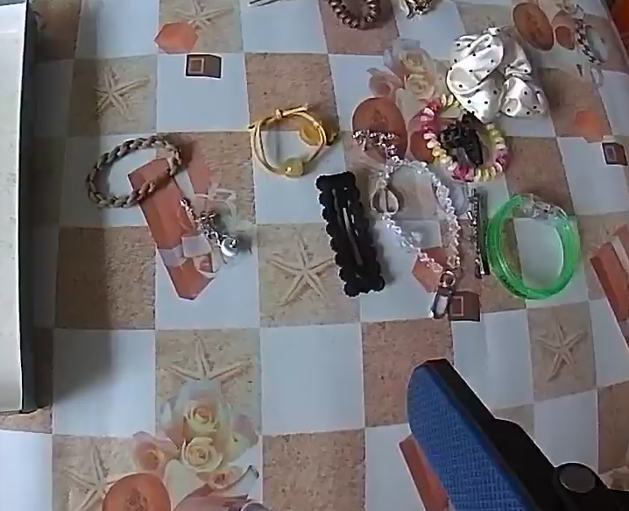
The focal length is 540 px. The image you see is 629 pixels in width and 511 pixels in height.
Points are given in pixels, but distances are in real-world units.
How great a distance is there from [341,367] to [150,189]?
0.17 m

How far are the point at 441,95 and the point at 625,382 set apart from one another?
26.7cm

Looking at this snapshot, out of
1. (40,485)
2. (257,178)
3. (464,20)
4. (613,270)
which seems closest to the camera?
(40,485)

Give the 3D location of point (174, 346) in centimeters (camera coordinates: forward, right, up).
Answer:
(31.5, -8.2, -5.6)

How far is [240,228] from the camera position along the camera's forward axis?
1.118 ft

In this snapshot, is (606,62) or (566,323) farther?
(606,62)

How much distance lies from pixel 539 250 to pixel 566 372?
92 mm

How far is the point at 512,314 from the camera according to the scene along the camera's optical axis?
36.5 cm

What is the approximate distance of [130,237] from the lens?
325 mm

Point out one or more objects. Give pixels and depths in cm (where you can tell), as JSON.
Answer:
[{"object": "bead chain", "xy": [423, 212]}, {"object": "braided bracelet", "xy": [131, 174]}, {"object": "black clip", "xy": [353, 243], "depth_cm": 34.9}, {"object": "white scrunchie", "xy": [498, 76], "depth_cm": 37.3}, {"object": "table", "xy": [349, 396], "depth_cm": 32.9}, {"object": "green bangle", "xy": [534, 249]}]

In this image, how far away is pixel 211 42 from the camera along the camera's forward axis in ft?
1.22

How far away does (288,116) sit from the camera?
1.203 ft

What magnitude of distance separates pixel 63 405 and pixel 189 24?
285 mm

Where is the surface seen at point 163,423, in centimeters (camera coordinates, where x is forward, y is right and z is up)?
(30.2, -8.5, -10.2)

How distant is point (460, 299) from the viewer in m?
0.36

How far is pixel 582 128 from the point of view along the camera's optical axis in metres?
0.42

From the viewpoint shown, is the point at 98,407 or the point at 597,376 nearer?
the point at 98,407

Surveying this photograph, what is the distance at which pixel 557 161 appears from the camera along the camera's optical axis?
0.41 meters
